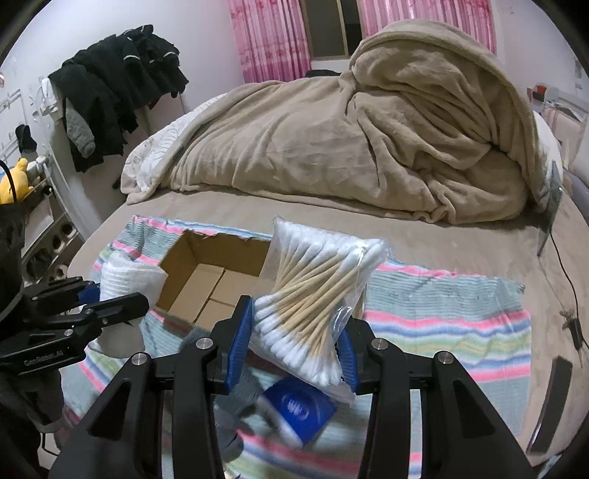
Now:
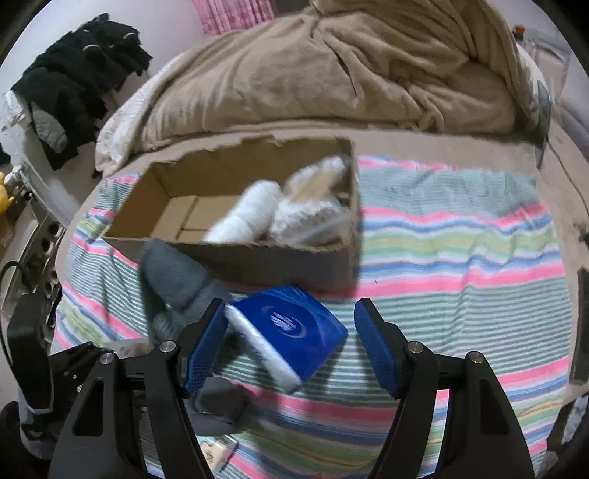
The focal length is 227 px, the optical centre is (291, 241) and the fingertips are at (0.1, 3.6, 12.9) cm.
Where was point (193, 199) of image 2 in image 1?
[221, 271]
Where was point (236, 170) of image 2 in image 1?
[264, 257]
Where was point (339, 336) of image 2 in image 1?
[329, 413]
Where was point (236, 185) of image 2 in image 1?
[263, 270]
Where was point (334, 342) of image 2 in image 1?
[325, 418]
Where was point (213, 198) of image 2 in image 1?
[239, 274]
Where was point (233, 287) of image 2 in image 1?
[257, 366]
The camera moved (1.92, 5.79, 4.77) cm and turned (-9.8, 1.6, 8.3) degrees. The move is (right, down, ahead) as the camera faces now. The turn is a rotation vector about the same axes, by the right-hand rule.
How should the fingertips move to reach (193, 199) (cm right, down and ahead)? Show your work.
Same point in image 1: (221, 271)
Lens distortion: too large to triangulate
Depth ≈ 27.4 cm
Right of the camera ≈ -12.8 cm
Down from the camera ≈ -5.5 cm
From the fingertips = (right, down, depth) − fingertips = (-12.8, -5.5, 27.4) − (0.1, 3.6, 12.9) = (-12.9, -9.1, 14.5) cm
Between the fingers? no
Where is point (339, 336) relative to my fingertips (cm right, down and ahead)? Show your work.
Same point in image 1: (329, 413)
Lens distortion: too large to triangulate
Depth ≈ 13.6 cm
Right of the camera ≈ 3.1 cm
Down from the camera ≈ 6.2 cm
From the fingertips = (right, down, depth) − fingertips = (3.1, 6.2, 13.6) − (0.1, 3.6, 12.9) = (3.0, 2.6, 0.7) cm
Between the fingers? no
